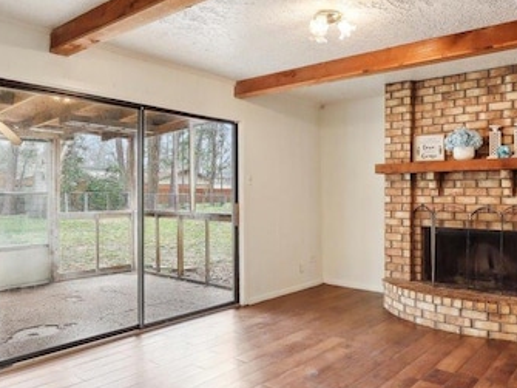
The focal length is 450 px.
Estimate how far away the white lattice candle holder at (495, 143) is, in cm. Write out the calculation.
Opposite edges: (495, 125), (495, 158)
Real size ≈ 31.6 cm
Size in pixels = 158 − 125 = 33 px
Depth = focal length × real size ÷ size in pixels = 450 × 31.6 ÷ 33 = 430.9 cm
